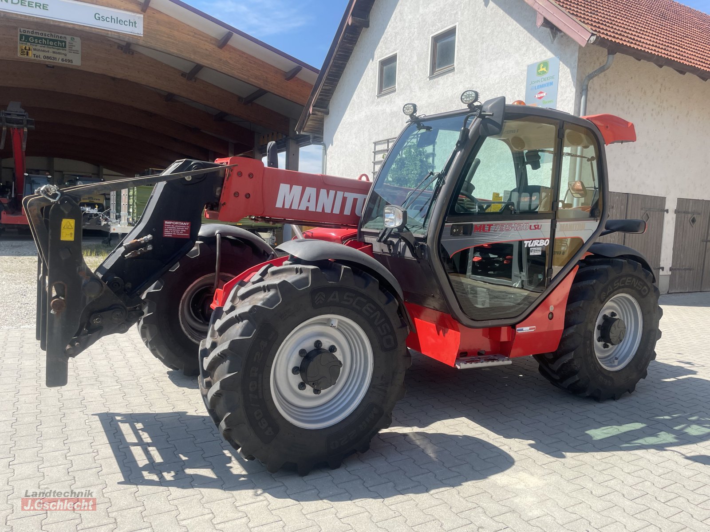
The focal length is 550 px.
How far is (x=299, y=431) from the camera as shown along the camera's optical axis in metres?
3.22

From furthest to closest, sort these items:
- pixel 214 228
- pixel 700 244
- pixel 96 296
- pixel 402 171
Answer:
pixel 700 244 → pixel 214 228 → pixel 402 171 → pixel 96 296

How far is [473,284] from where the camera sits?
405 centimetres

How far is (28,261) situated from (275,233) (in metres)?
6.02

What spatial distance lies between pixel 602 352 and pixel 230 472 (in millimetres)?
3351

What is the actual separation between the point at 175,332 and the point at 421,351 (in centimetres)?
212

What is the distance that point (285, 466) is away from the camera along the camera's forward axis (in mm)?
3195

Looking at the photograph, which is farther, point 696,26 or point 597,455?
point 696,26

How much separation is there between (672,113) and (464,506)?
10.6 meters

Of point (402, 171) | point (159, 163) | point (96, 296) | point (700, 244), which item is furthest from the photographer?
point (159, 163)

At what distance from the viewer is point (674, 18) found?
12.7m

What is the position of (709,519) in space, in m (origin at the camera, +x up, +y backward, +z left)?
(-1.33, -2.89, -1.86)

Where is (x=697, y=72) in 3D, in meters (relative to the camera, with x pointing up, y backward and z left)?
(3.60, -10.20, -6.35)

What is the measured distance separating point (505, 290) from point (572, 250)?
75cm

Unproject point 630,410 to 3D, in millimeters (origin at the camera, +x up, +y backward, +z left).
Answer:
(-1183, -4512, -2256)

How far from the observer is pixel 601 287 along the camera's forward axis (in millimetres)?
4566

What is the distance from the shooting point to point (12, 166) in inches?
1505

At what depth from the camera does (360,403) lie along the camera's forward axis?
11.3 feet

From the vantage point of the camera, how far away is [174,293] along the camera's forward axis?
4.71 meters

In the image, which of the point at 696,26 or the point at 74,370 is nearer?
the point at 74,370

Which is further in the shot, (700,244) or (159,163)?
(159,163)

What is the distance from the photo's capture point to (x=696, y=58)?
10477 mm

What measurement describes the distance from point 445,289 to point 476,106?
1.30 m
